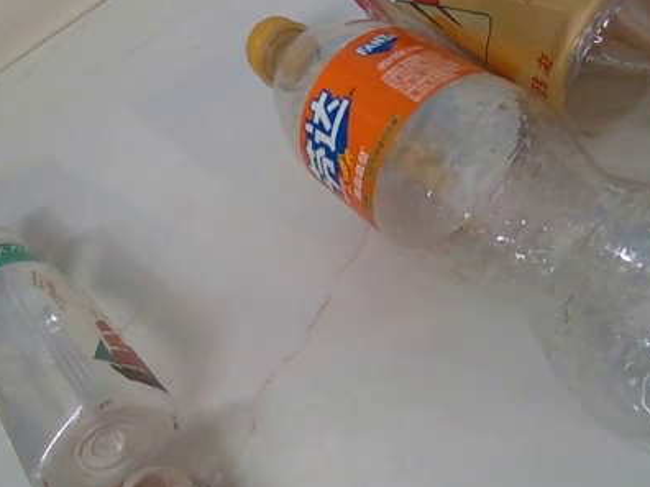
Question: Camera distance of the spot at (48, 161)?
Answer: Looking through the camera, the spot at (48, 161) is about 46.1 cm away.

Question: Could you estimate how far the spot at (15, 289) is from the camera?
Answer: The spot at (15, 289) has a depth from the camera of 32.0 cm.

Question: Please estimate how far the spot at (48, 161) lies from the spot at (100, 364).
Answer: Straight-line distance, the spot at (48, 161) to the spot at (100, 364): 24.4 cm.

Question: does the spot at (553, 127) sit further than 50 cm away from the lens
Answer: No.

